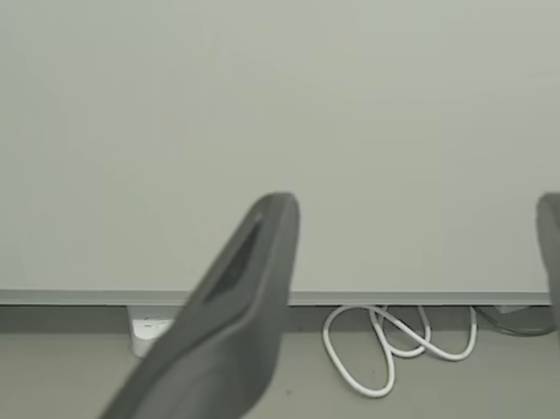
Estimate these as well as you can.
How far is the spot at pixel (372, 156) from me, looking through this camera?
=> I'd say 674mm.
From where this photo was taken, how far away is the spot at pixel (437, 279)?
=> That's 758mm.
How far is the spot at pixel (452, 397) away from the spot at pixel (367, 298)?
=> They're about 151mm apart.
